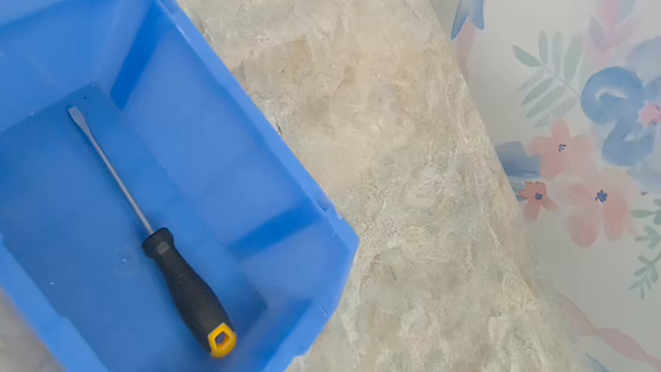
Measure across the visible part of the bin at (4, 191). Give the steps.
True size ≈ 14.5 cm
Edges: (8, 298), (256, 106)
Apparent size = √((256 - 8)² + (298 - 106)²) = 314 px
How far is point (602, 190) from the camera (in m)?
0.54
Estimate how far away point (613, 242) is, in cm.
53.0
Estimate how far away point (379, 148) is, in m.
0.48
